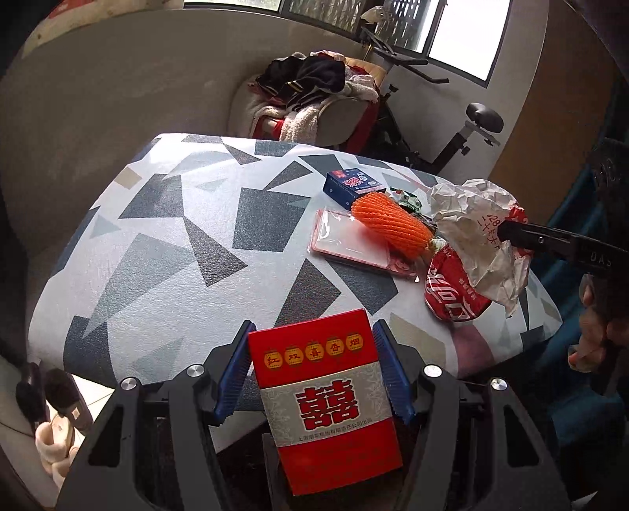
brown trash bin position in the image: No brown trash bin in view.
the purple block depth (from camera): Purple block not found.
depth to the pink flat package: 330 mm.
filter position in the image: Not in frame.
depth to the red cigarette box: 88 mm.
